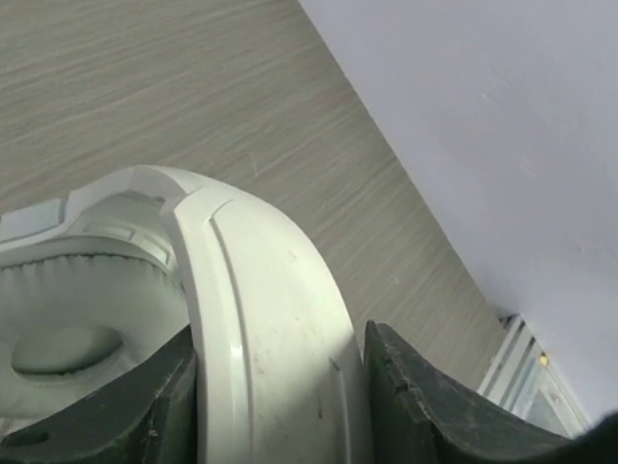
Looking at the point at (x=355, y=196) and the point at (x=189, y=180), what sits nearer the lens is the point at (x=189, y=180).
The camera sees the point at (x=99, y=4) at a depth of 56.4 cm.
The range offset of the point at (x=406, y=26) beyond the point at (x=165, y=380) is 65.1 cm.
